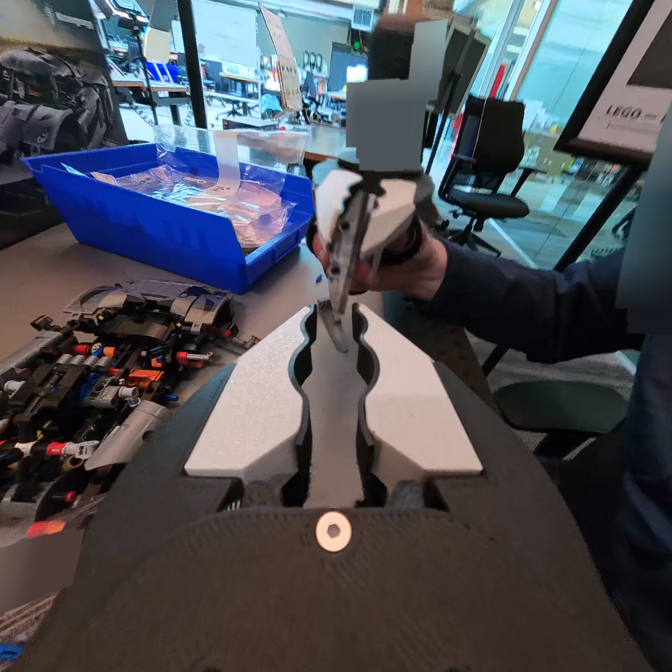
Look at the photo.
the spot at pixel (116,8) minus the spot at pixel (350,340) depth:
1.62 m
lens-to-spot at pixel (569,191) distance:
3.44 m
the spot at pixel (228,198) z-depth:
0.43 m
more distant of the spot at pixel (18,293) / the spot at pixel (499,48):
the spot at pixel (499,48)
